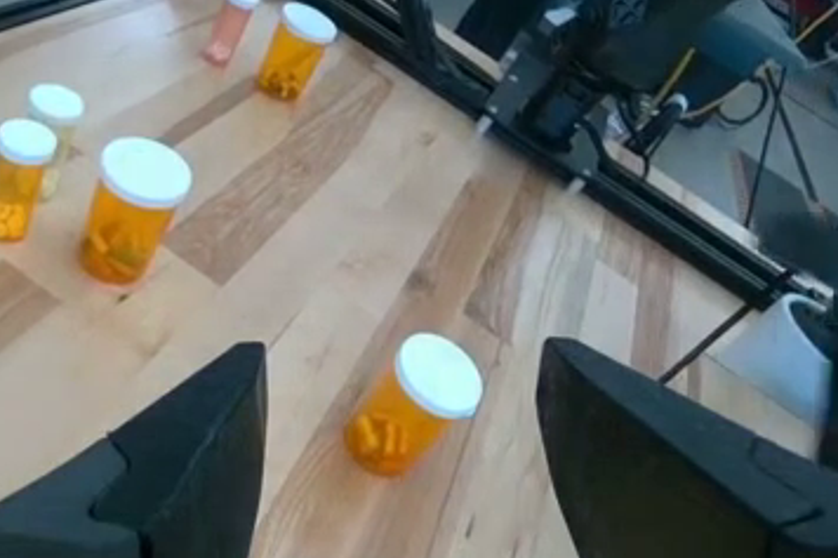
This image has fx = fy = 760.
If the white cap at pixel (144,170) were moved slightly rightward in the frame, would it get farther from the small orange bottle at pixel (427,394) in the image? no
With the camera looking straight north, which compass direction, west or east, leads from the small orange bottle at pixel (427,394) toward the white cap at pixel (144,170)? west
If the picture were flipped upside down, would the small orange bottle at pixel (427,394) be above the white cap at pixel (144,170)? yes
